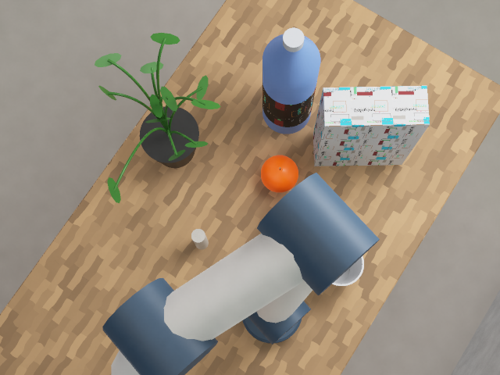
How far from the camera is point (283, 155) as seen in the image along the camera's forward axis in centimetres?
128.9

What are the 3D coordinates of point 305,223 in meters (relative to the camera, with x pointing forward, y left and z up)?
(0.661, -0.049, -0.032)

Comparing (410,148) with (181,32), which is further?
(181,32)

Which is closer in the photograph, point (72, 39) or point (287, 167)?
point (287, 167)

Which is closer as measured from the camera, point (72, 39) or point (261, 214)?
point (261, 214)

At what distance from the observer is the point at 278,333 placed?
3.525ft

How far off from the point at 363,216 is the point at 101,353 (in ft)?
1.659

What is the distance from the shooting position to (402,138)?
117.1cm

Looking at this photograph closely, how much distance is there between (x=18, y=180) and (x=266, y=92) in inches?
50.73

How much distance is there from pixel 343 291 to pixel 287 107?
330 mm

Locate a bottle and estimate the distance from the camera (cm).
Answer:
(289, 81), 110.9 cm

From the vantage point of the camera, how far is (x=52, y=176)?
2259 mm

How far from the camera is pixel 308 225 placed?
660 mm

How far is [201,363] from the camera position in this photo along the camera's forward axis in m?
1.253

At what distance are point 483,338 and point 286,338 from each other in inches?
38.40

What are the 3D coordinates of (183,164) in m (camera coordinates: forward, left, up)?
(1.311, 0.116, 0.040)

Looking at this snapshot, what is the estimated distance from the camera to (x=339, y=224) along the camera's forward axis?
0.662 meters

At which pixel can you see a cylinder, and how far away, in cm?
(199, 239), 122.4 cm

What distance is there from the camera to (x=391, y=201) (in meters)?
1.312
